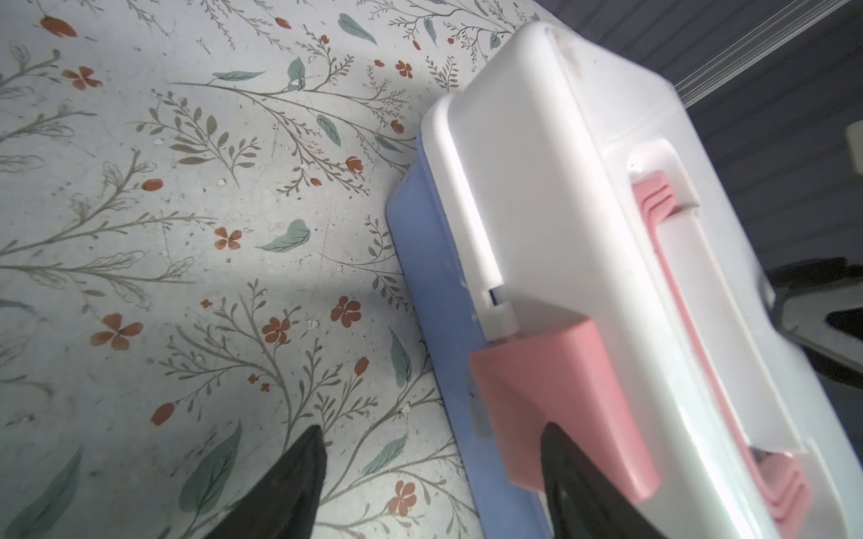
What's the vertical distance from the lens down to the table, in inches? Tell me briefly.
It's 6.7in up.
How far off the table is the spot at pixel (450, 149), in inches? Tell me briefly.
Its height is 3.1in.
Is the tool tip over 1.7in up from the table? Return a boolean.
true
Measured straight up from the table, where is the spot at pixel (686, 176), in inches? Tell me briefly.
It's 4.9in up.
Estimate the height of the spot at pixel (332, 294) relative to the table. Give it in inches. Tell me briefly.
Its height is 0.0in.
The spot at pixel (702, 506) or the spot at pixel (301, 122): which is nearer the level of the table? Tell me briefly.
The spot at pixel (301, 122) is lower.
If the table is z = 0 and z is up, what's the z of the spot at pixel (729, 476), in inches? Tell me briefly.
It's 4.9in up.
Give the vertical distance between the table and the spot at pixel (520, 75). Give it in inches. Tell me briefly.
Its height is 4.6in.
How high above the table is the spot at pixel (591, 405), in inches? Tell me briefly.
Its height is 4.2in.
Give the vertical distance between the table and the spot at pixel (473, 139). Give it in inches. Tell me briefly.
It's 3.6in up.
